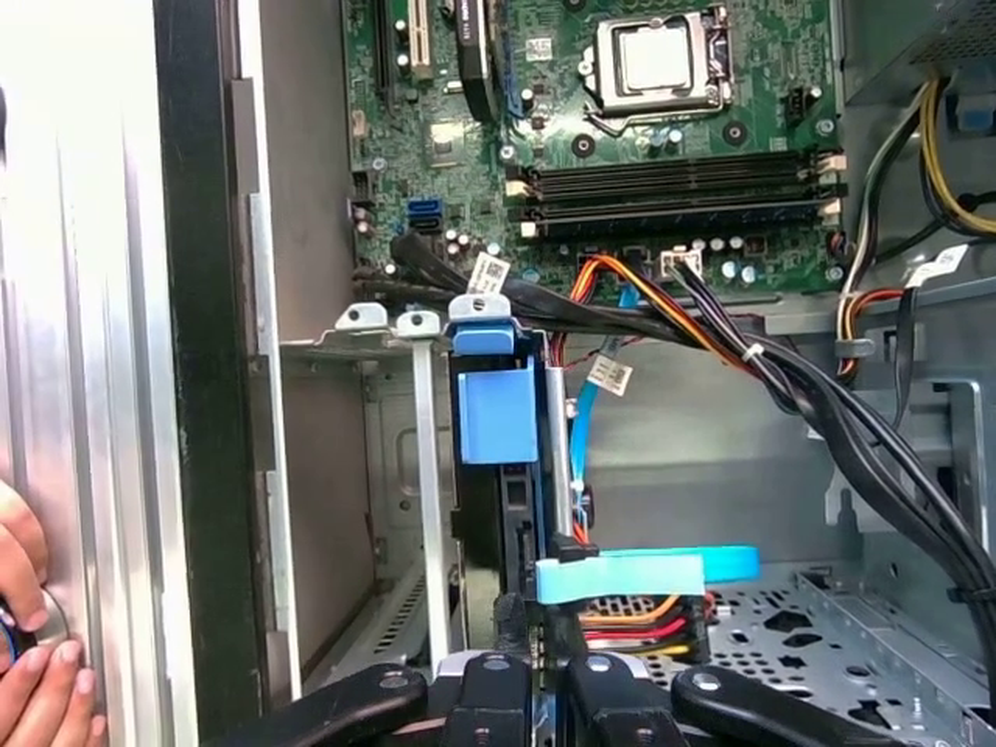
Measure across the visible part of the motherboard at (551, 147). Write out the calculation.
Physical size ≈ 24.4 cm
Edge pixels: (350, 147), (839, 147)
Size in the image = 839 − 350 = 489 px
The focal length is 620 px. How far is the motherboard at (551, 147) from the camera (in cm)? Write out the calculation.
Distance from the camera = focal length × physical size / size in the image = 620 × 24.4 / 489 = 30.9 cm
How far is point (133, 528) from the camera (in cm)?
35.2
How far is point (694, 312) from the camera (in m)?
0.300
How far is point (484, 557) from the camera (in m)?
0.180
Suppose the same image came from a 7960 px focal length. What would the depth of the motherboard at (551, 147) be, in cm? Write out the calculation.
Distance from the camera = focal length × physical size / size in the image = 7960 × 24.4 / 489 = 397.2 cm
